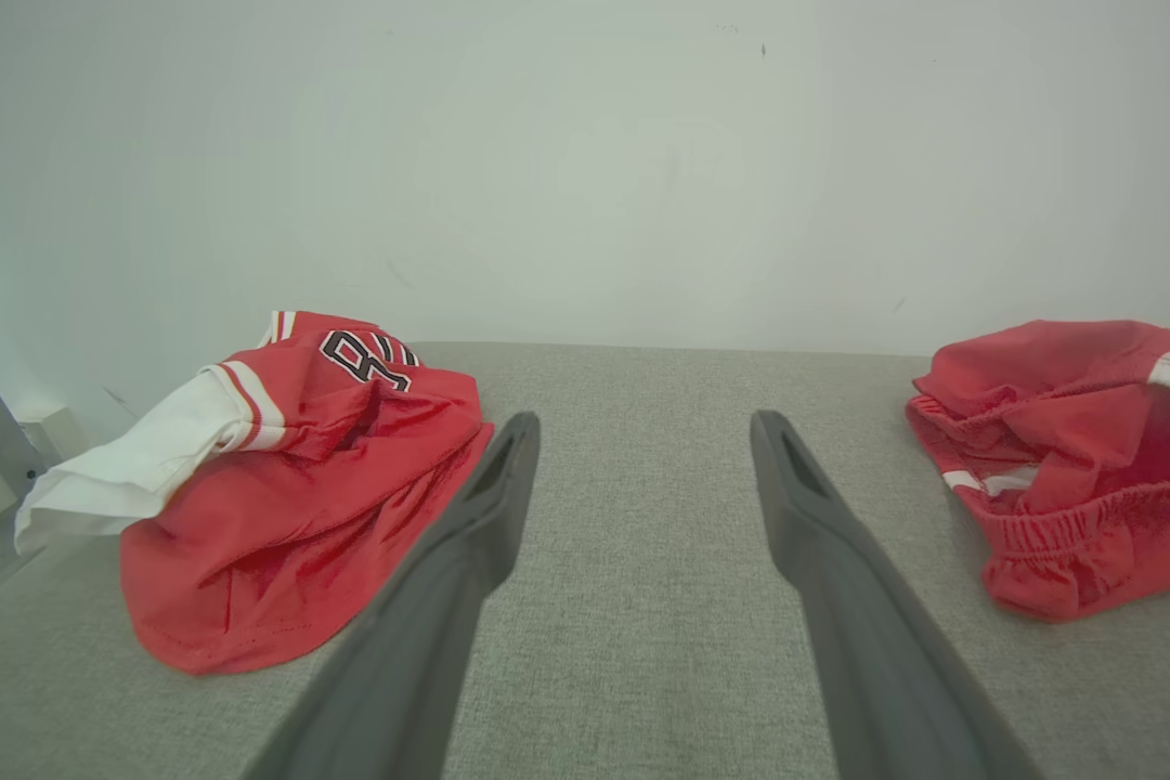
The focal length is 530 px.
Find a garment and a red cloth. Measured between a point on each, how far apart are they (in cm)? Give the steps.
Garment: at (264, 556), depth ~ 22.9 cm
Red cloth: at (1136, 494), depth ~ 21.3 cm
Difference in the image plane ~ 37.8 cm
Depth difference = 22.9 - 21.3 = 1.6 cm
Straight-line distance = sqrt(difference in the image plane**2 + depth difference**2) = sqrt(37.8**2 + 1.6**2) = 37.8 cm
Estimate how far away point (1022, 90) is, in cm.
50.1
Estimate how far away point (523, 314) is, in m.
0.65
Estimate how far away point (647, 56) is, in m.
0.51
